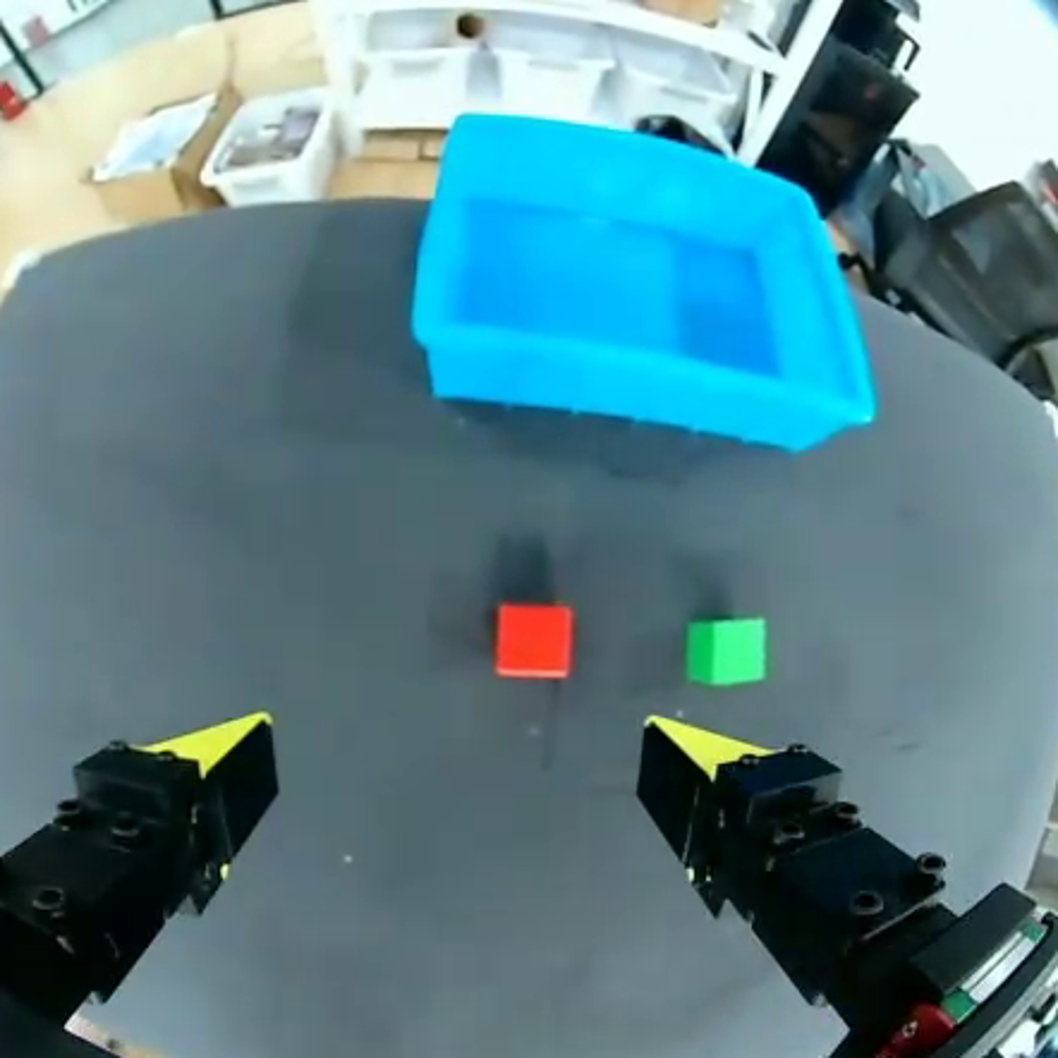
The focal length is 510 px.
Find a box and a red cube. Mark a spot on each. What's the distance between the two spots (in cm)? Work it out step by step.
Box: at (633, 317), depth ~ 26.4 cm
Red cube: at (537, 640), depth ~ 21.0 cm
Offset across the image ~ 18.6 cm
Depth offset = 26.4 - 21.0 = 5.4 cm
Distance = sqrt(offset across the image**2 + depth offset**2) = sqrt(18.6**2 + 5.4**2) = 19.4 cm
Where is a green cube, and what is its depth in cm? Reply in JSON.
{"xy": [726, 649], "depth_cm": 20.8}
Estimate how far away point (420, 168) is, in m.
1.168
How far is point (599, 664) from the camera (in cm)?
23.5
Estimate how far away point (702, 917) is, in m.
0.210
